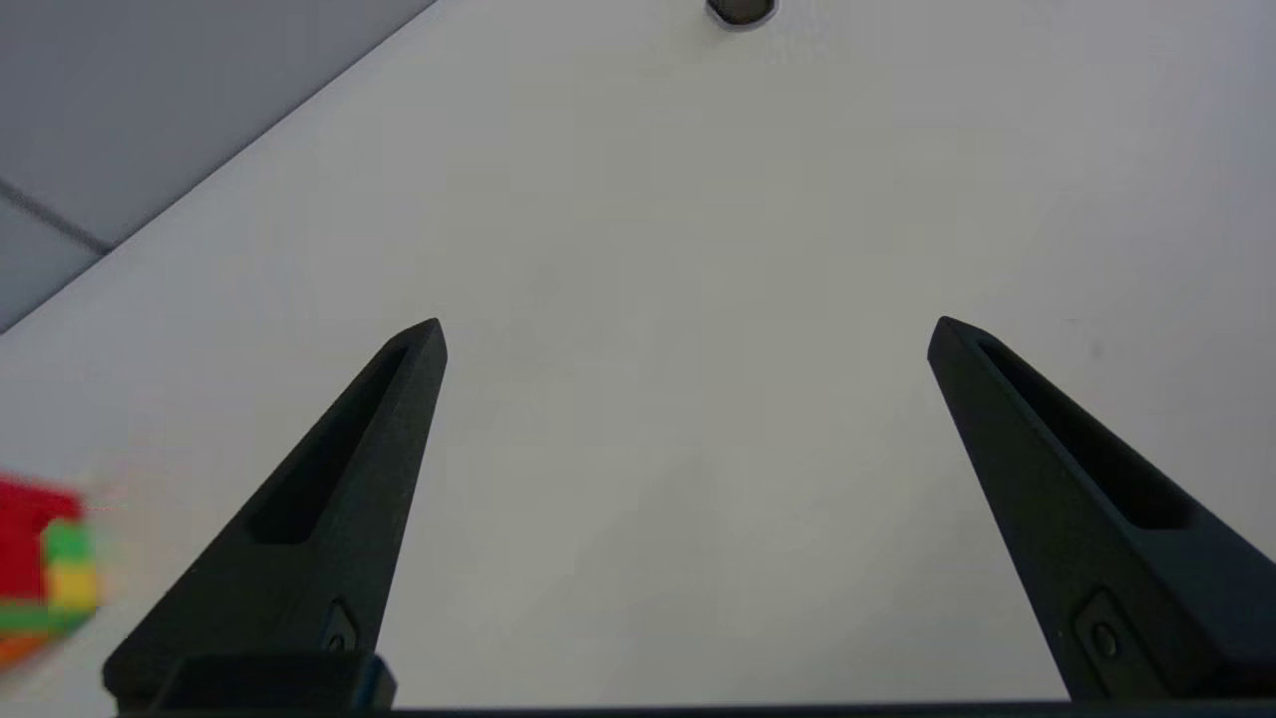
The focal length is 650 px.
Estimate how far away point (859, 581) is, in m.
0.216
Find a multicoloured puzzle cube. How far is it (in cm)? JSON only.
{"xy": [40, 558], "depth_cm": 25.3}
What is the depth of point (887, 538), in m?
0.220
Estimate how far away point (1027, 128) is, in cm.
28.0
